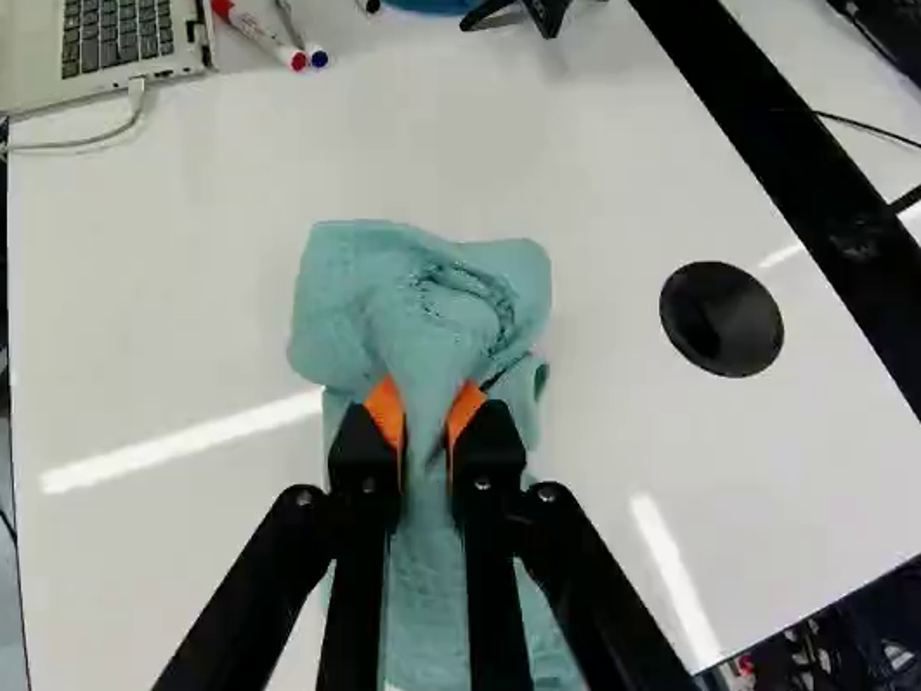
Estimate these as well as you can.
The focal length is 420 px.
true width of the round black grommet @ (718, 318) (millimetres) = 91
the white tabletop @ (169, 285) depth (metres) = 0.308
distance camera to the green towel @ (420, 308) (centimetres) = 15.2
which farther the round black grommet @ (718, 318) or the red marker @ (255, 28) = red marker
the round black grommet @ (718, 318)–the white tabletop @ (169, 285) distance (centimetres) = 40.9
